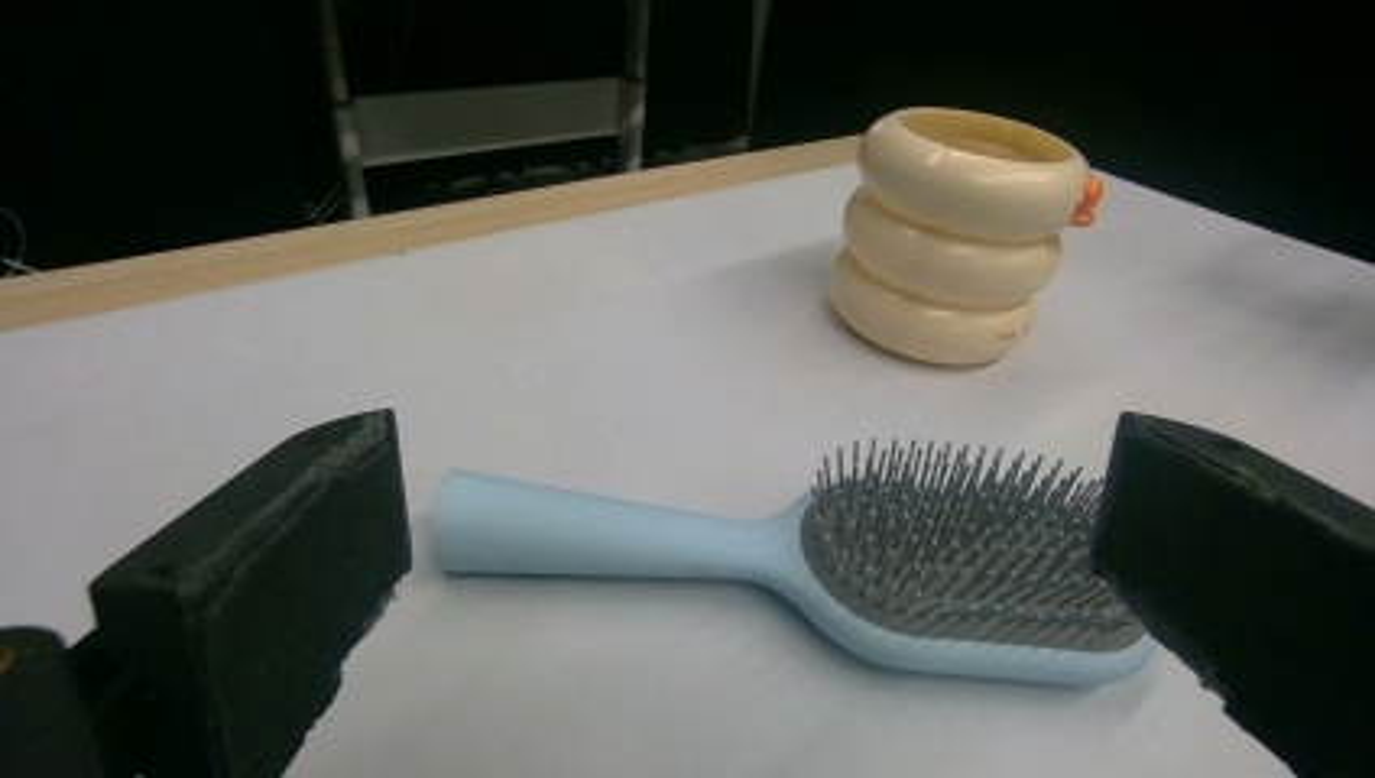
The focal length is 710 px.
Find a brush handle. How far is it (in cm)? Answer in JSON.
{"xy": [517, 526], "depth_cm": 20.7}
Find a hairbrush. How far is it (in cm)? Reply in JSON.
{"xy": [929, 559], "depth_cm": 20.6}
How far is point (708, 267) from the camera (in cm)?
40.3
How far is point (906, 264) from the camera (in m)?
0.318
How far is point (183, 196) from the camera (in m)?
1.301
